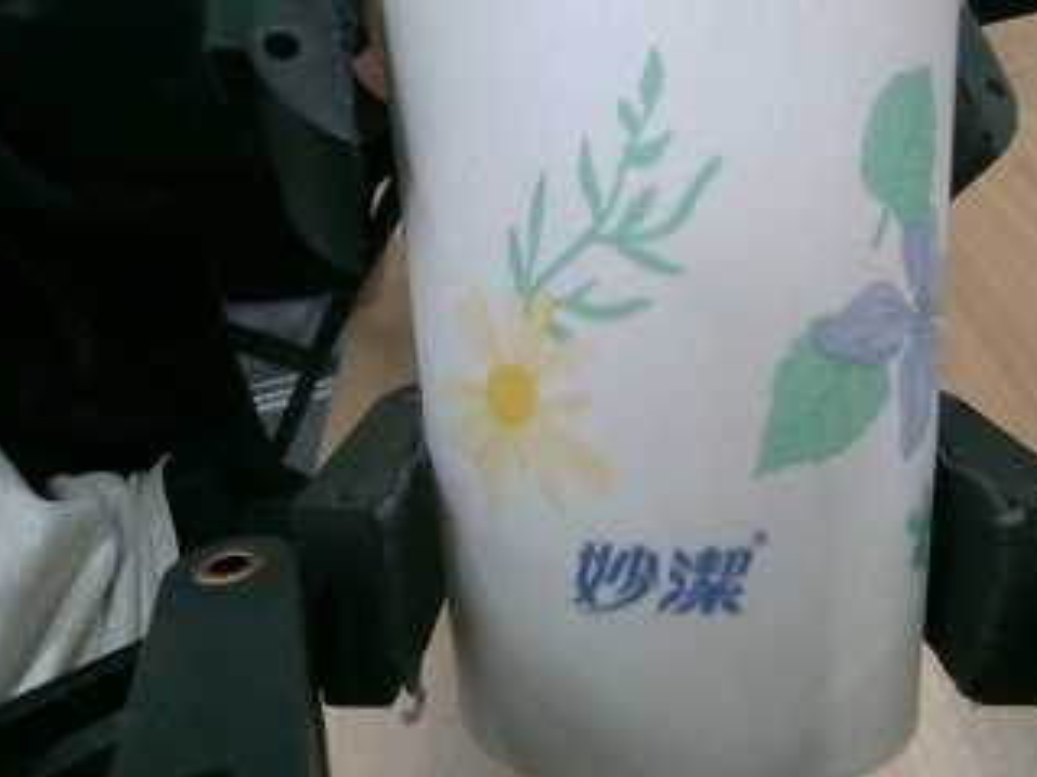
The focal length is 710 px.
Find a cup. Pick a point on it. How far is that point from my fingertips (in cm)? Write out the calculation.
Where the fingertips would meet: at (659, 431), depth ≈ 11.2 cm
Cup: at (681, 326), depth ≈ 6.1 cm
Forward = object depth − fingertip depth = 6.1 − 11.2 = -5.1 cm
Right of the fingertips ≈ -0.2 cm
Down from the fingertips ≈ -1.2 cm
Distance = √(forward² + right² + down²) = √((-5.1)² + (-0.2)² + (-1.2)²) = 5.2 cm
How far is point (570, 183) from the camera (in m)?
0.060
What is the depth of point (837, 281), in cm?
6.2
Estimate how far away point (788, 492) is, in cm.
6.5
